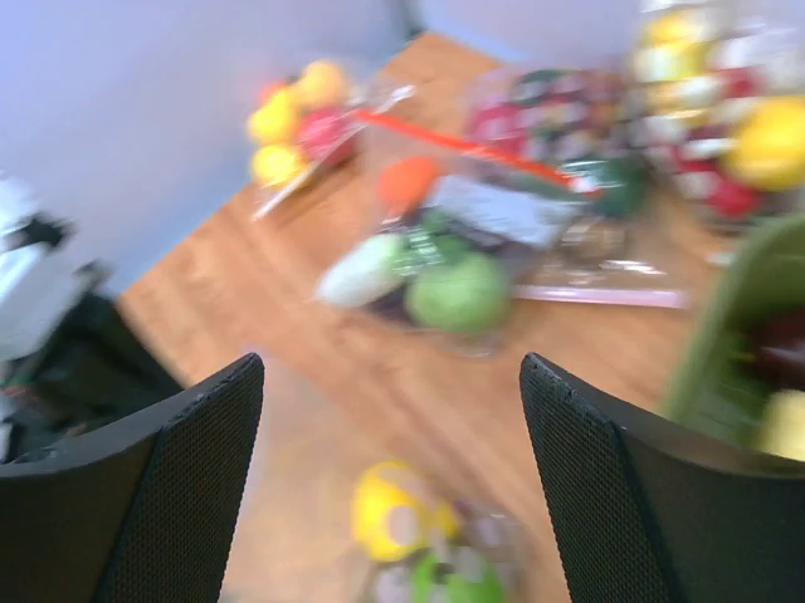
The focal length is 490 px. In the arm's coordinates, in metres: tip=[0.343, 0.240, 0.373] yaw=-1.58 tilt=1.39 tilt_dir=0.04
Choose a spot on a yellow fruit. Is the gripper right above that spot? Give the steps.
Yellow fruit: pixel (767, 156)
Spot straight below the gripper: (509, 504)
Offset right in the image ≈ 0.250 m
Offset up in the image ≈ 0.241 m
Image right, in the arm's axes = (cos(yaw), sin(yaw)) = (cos(-1.58), sin(-1.58)) = (-0.009, -1.000)
Image up, in the arm's axes = (-sin(yaw), cos(yaw)) = (1.000, -0.009)
Move = offset right × image right + offset up × image up = 0.250 × (-0.009, -1.000) + 0.241 × (1.000, -0.009) = (0.239, -0.252) m
Goal = tip + move = (0.343, 0.240) + (0.239, -0.252) = (0.582, -0.012) m
Length of the move = √(0.239² + (-0.252)²) = 0.347 m
Lined up (within 0.02 m)? 0.347 ≥ 0.02, so no
